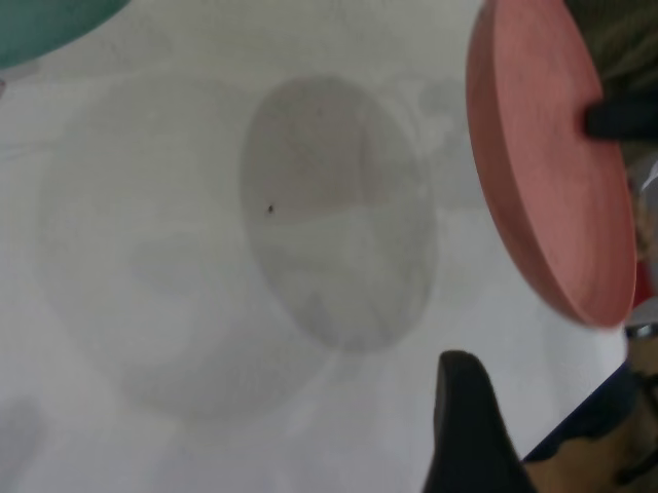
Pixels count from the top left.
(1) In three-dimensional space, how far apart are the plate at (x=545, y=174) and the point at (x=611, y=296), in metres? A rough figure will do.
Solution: Roughly 0.08m.
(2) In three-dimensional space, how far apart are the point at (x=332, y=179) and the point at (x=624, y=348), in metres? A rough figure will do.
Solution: Roughly 0.48m.
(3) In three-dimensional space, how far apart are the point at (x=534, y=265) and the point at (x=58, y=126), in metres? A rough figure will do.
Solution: Roughly 0.25m.
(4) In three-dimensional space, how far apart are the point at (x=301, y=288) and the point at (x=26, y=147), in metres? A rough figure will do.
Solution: Roughly 0.18m.
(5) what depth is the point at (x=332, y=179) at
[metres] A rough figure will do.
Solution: Close to 0.46m.
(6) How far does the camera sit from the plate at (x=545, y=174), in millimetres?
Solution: The depth is 374mm.
